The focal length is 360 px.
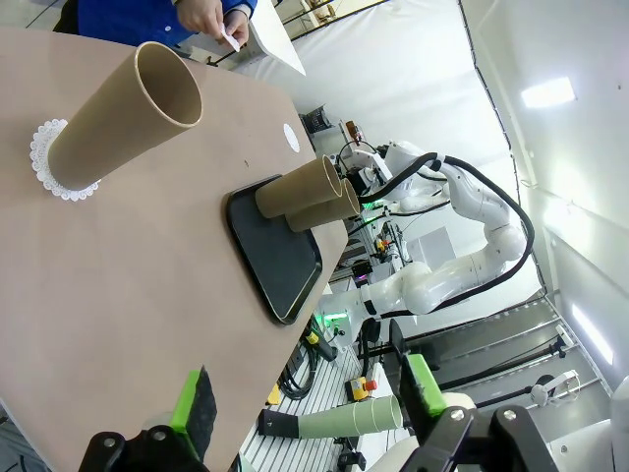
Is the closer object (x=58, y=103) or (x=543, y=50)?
(x=58, y=103)

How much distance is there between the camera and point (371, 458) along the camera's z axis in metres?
1.027

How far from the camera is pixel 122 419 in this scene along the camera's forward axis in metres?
0.280

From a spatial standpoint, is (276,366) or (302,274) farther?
(302,274)

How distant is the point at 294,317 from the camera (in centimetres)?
66.5

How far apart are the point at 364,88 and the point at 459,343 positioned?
311.2 centimetres

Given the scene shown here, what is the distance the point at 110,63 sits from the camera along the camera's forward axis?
1.335 feet

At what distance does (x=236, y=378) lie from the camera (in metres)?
0.465

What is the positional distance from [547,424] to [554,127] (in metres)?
2.695

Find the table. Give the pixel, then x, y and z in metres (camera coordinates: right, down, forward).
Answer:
[148, 294], at (-0.182, 0.059, 0.375)

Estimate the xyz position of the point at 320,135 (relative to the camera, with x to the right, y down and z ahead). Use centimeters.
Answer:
(10.5, -95.5, 307.9)

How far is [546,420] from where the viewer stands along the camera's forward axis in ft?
7.872

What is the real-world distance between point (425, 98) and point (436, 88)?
0.151 m

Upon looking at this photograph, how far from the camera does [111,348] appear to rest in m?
0.303

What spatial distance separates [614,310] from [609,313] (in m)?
0.108

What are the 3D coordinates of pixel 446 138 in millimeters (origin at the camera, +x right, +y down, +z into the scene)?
(1324, -1004, 3165)

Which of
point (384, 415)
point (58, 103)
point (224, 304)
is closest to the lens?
point (58, 103)

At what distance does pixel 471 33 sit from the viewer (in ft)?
10.899
